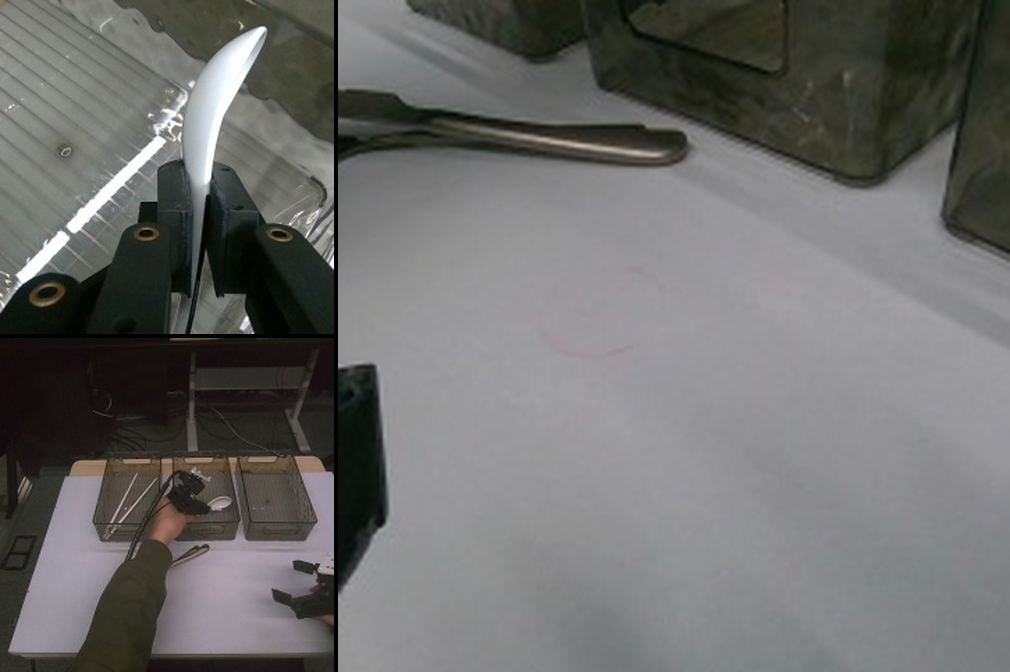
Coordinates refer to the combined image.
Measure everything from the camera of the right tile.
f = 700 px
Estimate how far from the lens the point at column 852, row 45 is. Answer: The depth is 0.210 m.
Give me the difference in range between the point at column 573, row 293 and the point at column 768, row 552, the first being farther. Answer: The point at column 573, row 293 is farther by 0.067 m.
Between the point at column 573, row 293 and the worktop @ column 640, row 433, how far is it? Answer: The distance is about 0.061 m.
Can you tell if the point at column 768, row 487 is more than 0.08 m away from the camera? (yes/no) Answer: Yes
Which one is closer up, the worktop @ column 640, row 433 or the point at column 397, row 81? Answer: The worktop @ column 640, row 433 is nearer.
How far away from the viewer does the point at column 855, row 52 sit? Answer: Roughly 0.211 m from the viewpoint.
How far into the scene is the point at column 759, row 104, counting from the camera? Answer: The camera is 0.247 m from the point at column 759, row 104.
